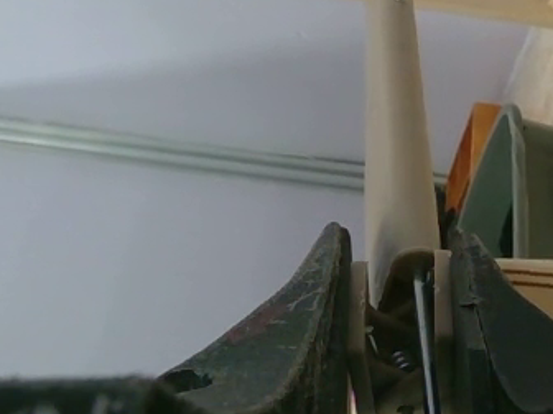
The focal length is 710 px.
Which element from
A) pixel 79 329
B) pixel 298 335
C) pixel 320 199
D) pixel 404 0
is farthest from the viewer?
pixel 320 199

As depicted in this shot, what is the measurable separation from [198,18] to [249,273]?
34.8 cm

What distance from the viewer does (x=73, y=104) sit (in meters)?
1.011

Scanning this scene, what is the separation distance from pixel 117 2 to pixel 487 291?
0.783m

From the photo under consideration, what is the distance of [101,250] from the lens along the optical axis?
1.005 m

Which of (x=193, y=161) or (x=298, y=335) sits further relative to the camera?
(x=193, y=161)

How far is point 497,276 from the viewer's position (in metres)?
0.107

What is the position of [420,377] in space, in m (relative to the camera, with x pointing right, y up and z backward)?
(0.026, -0.030, -0.126)

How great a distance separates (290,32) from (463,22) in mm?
196

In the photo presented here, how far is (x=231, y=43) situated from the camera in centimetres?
84.1

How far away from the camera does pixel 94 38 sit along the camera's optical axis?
881mm

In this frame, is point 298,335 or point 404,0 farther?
point 404,0

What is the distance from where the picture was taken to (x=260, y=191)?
3.403ft

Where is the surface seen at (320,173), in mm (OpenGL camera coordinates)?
(65, 48, -1020)

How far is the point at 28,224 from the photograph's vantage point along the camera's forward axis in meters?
1.025

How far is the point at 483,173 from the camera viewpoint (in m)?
0.613

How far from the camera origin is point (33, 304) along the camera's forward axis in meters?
0.977

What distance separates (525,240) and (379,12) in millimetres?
272

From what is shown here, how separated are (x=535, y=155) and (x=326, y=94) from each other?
46.2 cm

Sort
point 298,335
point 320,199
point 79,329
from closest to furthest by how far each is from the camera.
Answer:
point 298,335, point 79,329, point 320,199

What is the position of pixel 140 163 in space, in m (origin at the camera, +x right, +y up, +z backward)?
(-0.182, 0.063, -1.057)

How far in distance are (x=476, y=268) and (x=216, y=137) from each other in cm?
92.8
